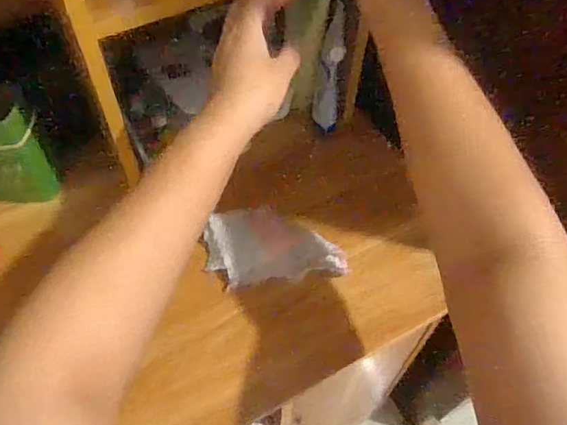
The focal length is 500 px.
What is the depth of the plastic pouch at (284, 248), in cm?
59.2
